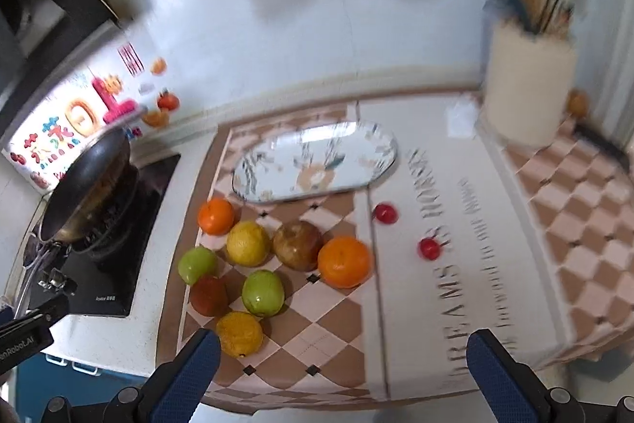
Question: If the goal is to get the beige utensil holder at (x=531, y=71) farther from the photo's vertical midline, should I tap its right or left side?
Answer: Left.

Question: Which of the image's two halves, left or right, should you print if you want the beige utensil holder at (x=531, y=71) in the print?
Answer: Right.

